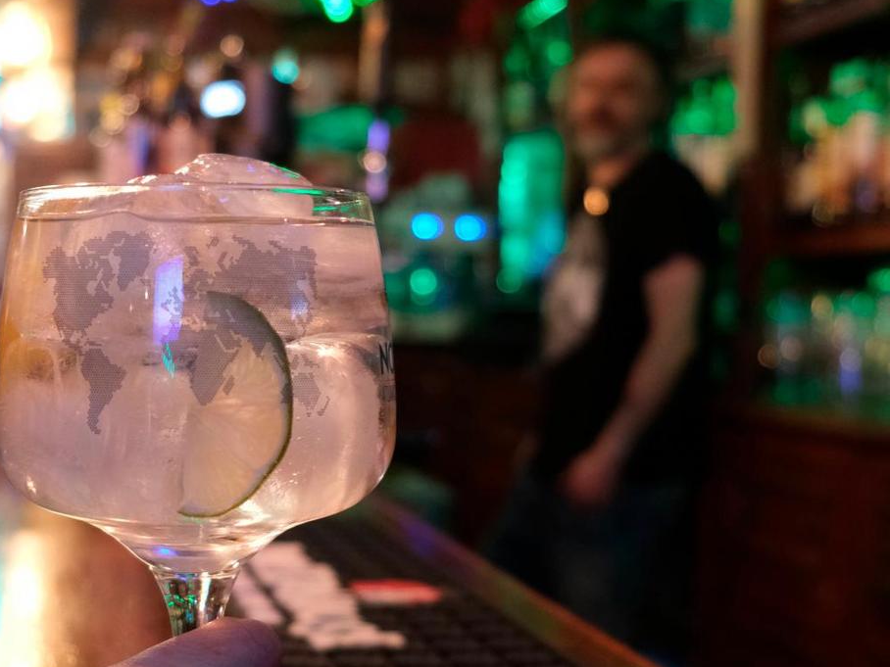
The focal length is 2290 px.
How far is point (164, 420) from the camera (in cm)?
57.5
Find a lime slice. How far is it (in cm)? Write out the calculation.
Pixel: (234, 408)
Edge pixels: (217, 518), (247, 301)
Apparent size = sqrt((247 - 217)^2 + (518 - 301)^2) = 219 px
Actual size ≈ 5.5 cm
Distance = focal length * actual size / apparent size = 2290 * 5.5 / 219 = 57.5 cm
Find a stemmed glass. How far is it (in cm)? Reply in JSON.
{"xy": [199, 380], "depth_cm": 57.3}
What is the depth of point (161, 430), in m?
0.575
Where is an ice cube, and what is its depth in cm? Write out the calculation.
Pixel: (250, 186)
Edge pixels: (181, 167), (312, 206)
Apparent size = sqrt((312 - 181)^2 + (206 - 167)^2) = 137 px
Actual size ≈ 3.5 cm
Distance = focal length * actual size / apparent size = 2290 * 3.5 / 137 = 58.5 cm
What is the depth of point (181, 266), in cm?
57.5
